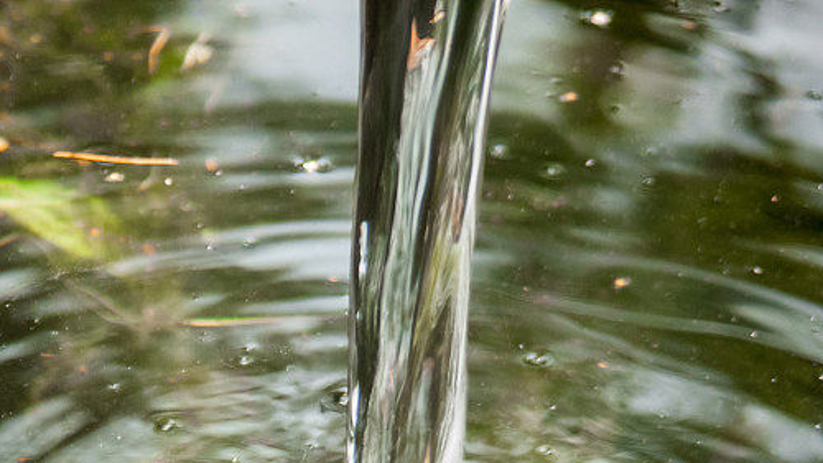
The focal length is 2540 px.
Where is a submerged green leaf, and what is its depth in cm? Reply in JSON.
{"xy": [53, 213], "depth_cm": 49.0}
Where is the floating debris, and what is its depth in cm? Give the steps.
Location: (111, 159)
Opposite edges: (51, 155), (176, 162)
Span in pixels = sqrt((176 - 51)^2 + (162 - 155)^2) = 125 px
Real span: about 2.5 cm
Depth = focal length * real span / span in pixels = 2540 * 2.5 / 125 = 50.8 cm
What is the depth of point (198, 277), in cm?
47.1
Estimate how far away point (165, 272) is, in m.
0.473
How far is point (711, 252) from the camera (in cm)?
47.0
